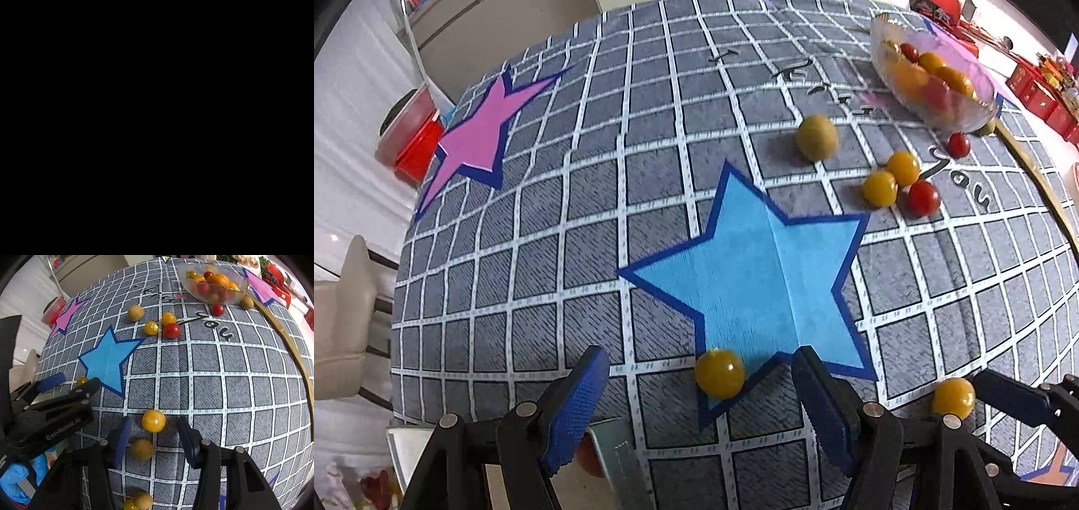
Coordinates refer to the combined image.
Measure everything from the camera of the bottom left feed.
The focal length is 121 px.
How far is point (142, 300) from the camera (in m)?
0.19
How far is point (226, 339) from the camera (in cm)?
13.2
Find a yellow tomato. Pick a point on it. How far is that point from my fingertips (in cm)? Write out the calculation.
Where the fingertips would meet: pixel (155, 422), depth ≈ 12.9 cm
Yellow tomato: pixel (153, 421), depth ≈ 11.5 cm
Ahead = object depth - fingertip depth = 11.5 - 12.9 = -1.4 cm
Right of the fingertips ≈ -0.1 cm
Down from the fingertips ≈ -0.5 cm
Straight-line distance = sqrt(ahead^2 + right^2 + down^2) = sqrt((-1.4)^2 + (-0.1)^2 + (-0.5)^2) = 1.5 cm
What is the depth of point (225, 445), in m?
0.11
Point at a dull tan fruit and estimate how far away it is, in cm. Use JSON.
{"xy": [142, 449], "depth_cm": 11.1}
